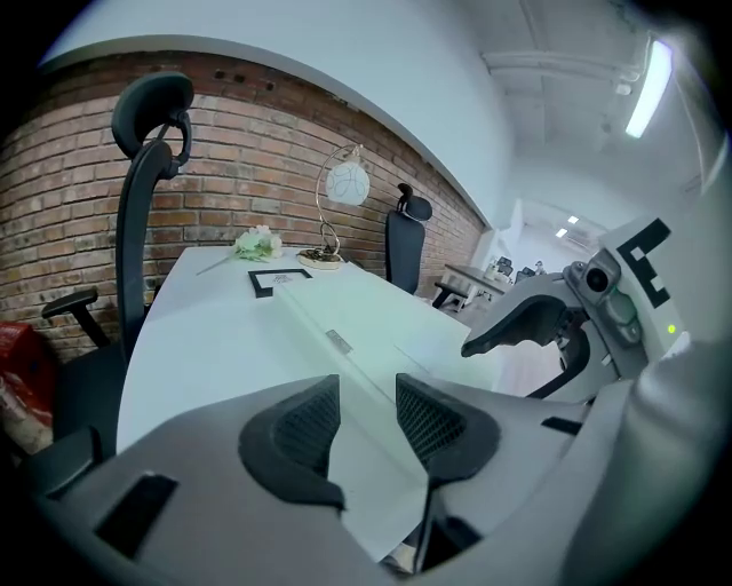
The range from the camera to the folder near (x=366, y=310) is 262 mm.
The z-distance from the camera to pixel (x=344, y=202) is 470 mm.
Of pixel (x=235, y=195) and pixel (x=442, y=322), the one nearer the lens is pixel (x=442, y=322).
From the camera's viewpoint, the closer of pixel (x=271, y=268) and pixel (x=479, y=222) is pixel (x=271, y=268).
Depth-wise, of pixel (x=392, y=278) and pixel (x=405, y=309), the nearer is pixel (x=405, y=309).
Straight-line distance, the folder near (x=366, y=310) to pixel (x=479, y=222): 2677 mm.
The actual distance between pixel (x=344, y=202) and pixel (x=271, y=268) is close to 283 mm.
